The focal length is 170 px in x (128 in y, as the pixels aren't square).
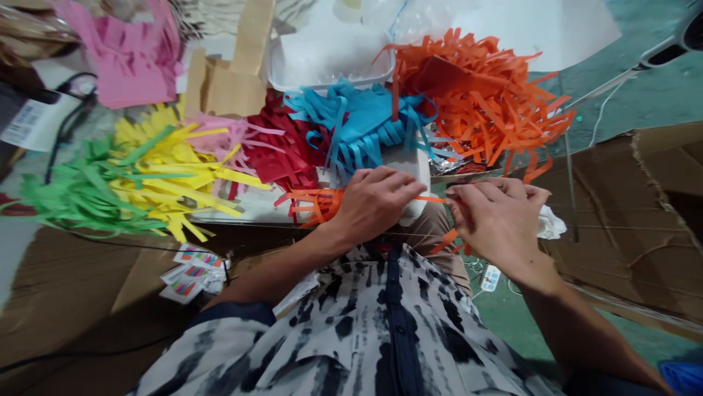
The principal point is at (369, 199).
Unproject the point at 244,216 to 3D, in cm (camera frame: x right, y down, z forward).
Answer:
(-21.6, 3.9, 29.8)

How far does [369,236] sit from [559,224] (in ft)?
0.859

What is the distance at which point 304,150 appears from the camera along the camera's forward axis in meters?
0.264

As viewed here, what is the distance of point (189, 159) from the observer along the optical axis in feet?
0.943

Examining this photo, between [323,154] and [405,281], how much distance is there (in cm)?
39.2

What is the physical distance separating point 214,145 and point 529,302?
0.562 metres

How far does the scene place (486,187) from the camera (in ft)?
0.717

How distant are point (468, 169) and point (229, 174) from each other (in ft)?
3.174

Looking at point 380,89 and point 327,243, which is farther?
point 380,89

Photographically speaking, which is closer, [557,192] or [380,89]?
[380,89]

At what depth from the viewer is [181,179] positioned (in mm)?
288

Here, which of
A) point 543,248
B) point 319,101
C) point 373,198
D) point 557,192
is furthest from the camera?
point 557,192

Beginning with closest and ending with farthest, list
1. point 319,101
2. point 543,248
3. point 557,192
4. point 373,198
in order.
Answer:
point 373,198 < point 319,101 < point 543,248 < point 557,192

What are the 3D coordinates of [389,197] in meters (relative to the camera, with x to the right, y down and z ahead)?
(0.023, -0.003, 0.199)

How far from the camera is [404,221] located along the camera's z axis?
0.396m

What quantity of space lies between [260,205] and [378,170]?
224 millimetres

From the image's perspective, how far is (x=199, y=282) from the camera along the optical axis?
31.55 inches

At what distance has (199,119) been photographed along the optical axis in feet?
0.980

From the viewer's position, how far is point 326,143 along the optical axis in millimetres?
259

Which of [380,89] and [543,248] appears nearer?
[380,89]

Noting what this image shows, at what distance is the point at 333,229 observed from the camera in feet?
0.723

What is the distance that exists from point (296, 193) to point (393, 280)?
1.077 ft

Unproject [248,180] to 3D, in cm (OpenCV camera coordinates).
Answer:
(-20.5, -4.2, 29.3)
